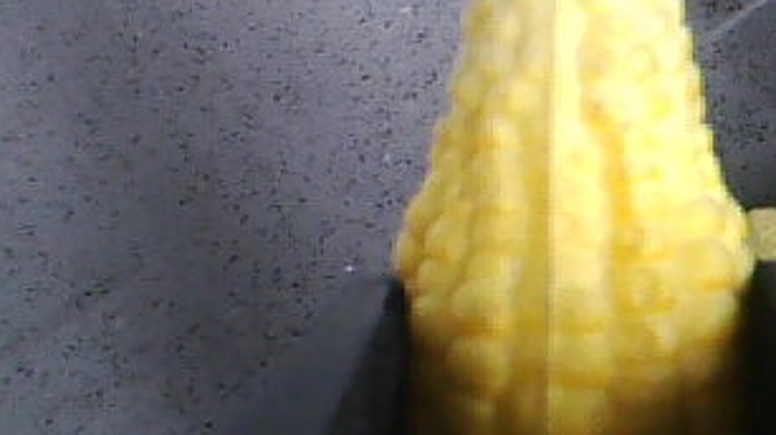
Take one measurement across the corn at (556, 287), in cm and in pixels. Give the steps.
Actual size ≈ 3.0 cm
Endpoints: (405, 287), (741, 287)
Size in the image = 741 - 405 = 336 px
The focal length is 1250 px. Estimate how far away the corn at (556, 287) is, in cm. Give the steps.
Depth = focal length × actual size / size in the image = 1250 × 3.0 / 336 = 11.2 cm
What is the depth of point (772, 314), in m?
0.105
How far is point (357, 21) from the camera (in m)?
0.486
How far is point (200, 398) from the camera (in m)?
0.409
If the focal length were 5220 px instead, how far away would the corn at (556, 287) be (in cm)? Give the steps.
Depth = focal length × actual size / size in the image = 5220 × 3.0 / 336 = 46.6 cm
